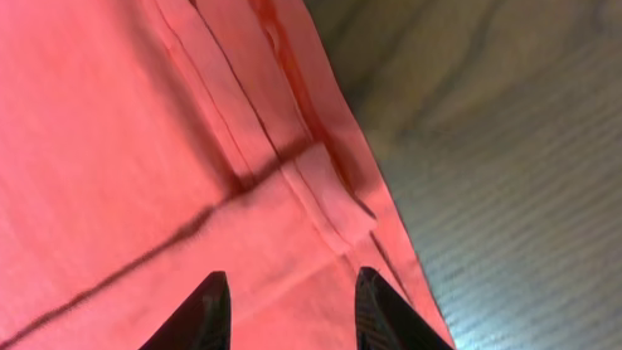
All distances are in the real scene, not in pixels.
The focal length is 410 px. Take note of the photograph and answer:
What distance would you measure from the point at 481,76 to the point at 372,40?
4.0cm

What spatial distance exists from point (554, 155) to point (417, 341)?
10.9cm

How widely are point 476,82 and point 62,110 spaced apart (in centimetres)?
16.4

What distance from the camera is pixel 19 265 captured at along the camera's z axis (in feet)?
0.595

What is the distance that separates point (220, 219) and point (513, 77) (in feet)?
0.392

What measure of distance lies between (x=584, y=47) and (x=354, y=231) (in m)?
0.099

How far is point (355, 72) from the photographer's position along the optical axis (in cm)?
14.8

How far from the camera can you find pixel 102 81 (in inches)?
6.34

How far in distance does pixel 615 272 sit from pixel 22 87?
24.1 cm

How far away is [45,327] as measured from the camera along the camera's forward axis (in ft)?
0.606

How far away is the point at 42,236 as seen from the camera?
0.581ft

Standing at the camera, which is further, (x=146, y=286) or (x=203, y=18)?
(x=146, y=286)

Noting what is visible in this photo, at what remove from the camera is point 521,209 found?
14.8 centimetres

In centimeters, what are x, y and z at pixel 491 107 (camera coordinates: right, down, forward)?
(6.2, -2.4, 14.4)

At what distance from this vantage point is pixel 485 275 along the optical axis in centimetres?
15.4

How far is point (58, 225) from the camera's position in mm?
175

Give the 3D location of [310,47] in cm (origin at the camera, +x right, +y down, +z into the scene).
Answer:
(0.0, -4.7, 14.8)

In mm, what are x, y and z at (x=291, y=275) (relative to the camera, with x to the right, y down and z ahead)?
(-8, 40, 164)

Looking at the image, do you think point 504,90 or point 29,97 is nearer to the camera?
point 504,90

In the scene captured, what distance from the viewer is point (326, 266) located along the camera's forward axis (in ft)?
0.530
